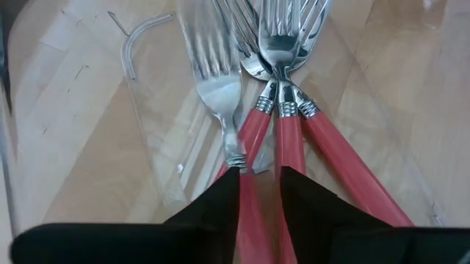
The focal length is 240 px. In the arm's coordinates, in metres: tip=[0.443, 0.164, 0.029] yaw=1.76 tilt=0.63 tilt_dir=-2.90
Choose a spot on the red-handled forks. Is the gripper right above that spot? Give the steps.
Red-handled forks: at (283, 116)
Spot straight below the gripper: (257, 180)
Gap right in the picture ≈ 0.015 m
Gap up in the picture ≈ 0.034 m
Picture right, in the arm's axes = (cos(yaw), sin(yaw)) = (cos(1.76), sin(1.76)) = (-0.188, 0.982)
Picture up, in the arm's axes = (-sin(yaw), cos(yaw)) = (-0.982, -0.188)
Move = gap right × picture right + gap up × picture up = 0.015 × (-0.188, 0.982) + 0.034 × (-0.982, -0.188) = (-0.036, 0.008) m
Target = tip + move = (0.443, 0.164) + (-0.036, 0.008) = (0.407, 0.172) m
Distance to move = √((-0.036)² + 0.008²) = 0.037 m
Lined up (within 0.02 m)? 0.037 ≥ 0.02, so no
